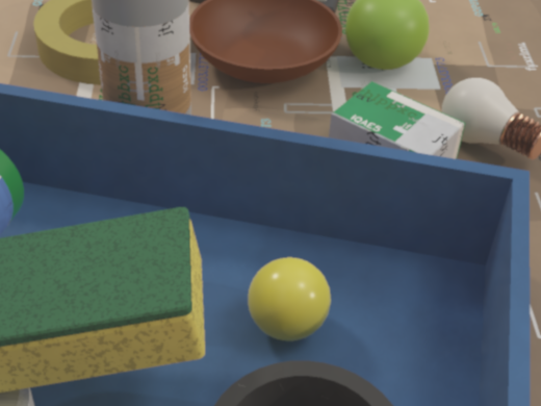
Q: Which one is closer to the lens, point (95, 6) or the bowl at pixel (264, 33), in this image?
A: point (95, 6)
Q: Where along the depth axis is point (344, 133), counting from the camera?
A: 0.59 m
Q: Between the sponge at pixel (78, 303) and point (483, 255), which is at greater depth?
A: point (483, 255)
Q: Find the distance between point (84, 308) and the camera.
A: 0.40 m
